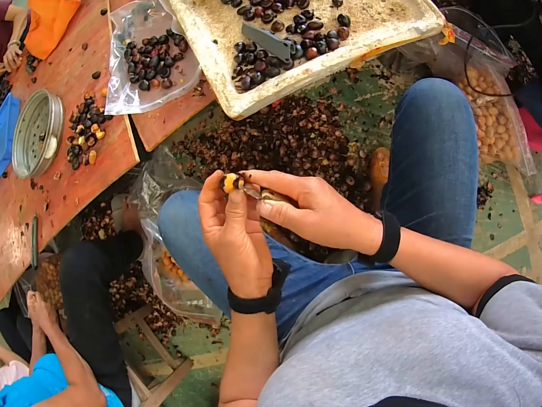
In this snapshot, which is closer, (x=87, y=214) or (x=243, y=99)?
(x=243, y=99)

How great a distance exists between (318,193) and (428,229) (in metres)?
0.21

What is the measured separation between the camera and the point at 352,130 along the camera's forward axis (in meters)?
0.80

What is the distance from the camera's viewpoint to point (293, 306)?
43.8 centimetres

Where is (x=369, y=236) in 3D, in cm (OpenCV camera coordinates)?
(10.1, 3.3, 27.5)

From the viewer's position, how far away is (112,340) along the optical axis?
22.08 inches

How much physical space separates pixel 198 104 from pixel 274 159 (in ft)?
1.12

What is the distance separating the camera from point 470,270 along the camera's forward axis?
0.27 meters

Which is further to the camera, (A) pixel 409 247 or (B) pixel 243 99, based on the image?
(B) pixel 243 99

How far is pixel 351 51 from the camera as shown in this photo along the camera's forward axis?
1.320 feet

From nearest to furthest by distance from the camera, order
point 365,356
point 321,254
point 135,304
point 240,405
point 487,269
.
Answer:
1. point 365,356
2. point 487,269
3. point 240,405
4. point 321,254
5. point 135,304

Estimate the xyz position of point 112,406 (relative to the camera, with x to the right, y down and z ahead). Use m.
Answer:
(-0.430, 0.503, 0.500)

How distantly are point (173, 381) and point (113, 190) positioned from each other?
0.74 meters

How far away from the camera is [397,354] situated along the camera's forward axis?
0.645 feet

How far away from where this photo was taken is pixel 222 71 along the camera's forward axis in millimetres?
459

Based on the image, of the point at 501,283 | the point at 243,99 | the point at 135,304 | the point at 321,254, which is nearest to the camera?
the point at 501,283

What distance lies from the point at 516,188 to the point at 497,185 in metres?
0.09

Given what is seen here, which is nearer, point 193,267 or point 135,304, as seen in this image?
point 193,267

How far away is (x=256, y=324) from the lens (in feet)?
1.05

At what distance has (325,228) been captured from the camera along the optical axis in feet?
0.88

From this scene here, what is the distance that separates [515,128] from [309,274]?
571 mm

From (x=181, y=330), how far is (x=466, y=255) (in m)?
0.95

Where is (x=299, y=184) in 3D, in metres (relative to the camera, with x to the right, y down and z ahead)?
(0.029, -0.020, 0.287)
